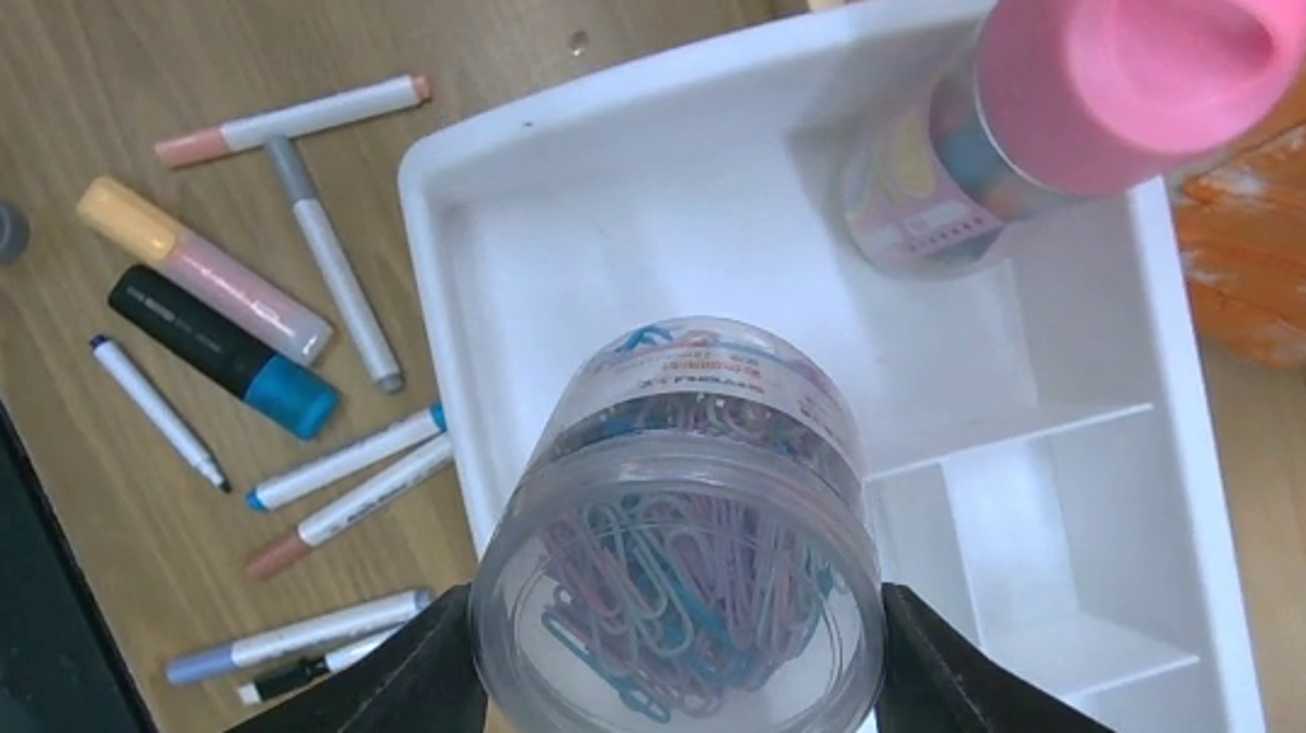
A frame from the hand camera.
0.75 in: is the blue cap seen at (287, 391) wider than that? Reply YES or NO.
YES.

